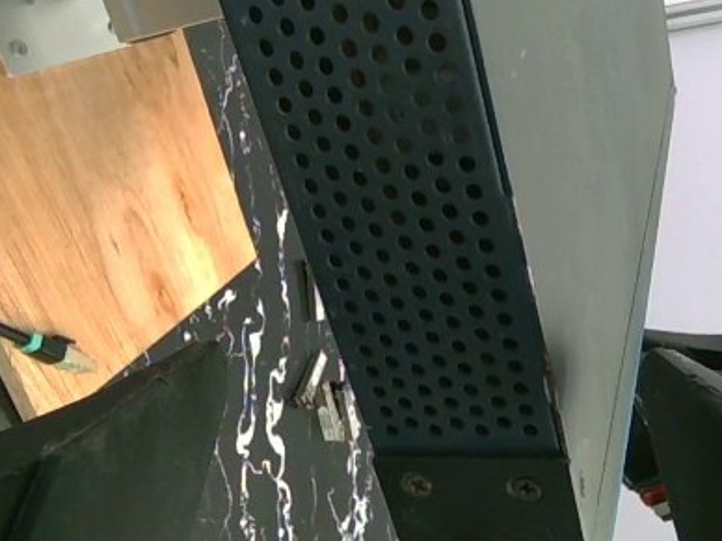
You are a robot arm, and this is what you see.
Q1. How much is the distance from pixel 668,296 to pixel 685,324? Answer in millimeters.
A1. 42 mm

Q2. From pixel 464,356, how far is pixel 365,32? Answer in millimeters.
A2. 61 mm

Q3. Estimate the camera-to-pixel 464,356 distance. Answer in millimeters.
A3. 136 mm

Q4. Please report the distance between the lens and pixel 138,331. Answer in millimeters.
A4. 457 mm

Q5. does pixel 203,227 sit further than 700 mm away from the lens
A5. No

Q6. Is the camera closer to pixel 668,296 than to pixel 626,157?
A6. No

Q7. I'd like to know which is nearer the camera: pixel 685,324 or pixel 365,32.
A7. Pixel 365,32

